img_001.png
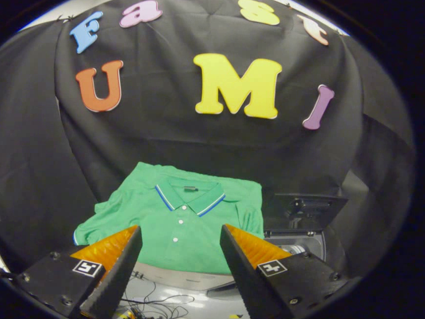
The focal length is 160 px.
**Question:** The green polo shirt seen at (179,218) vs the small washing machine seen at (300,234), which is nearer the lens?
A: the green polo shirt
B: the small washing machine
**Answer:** A

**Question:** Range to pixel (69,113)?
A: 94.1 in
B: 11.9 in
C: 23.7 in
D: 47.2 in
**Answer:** C

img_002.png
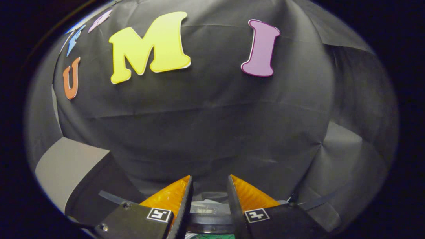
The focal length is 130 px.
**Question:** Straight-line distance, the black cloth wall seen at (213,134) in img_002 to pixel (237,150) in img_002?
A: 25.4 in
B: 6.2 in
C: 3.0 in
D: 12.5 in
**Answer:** B

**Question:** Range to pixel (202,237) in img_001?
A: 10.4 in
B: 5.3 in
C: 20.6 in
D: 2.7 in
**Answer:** A

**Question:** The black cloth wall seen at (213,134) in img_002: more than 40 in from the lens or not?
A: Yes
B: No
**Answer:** B

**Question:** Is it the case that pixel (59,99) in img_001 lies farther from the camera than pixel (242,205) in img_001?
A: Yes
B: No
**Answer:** A

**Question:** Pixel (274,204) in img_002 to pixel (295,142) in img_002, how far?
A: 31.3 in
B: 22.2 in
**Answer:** B

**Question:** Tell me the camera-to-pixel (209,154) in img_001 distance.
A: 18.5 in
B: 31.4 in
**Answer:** B

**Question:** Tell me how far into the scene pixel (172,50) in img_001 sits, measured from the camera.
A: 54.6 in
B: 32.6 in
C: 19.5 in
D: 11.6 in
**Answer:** C

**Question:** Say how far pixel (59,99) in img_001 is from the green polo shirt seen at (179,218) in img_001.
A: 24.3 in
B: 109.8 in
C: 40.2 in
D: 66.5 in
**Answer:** C

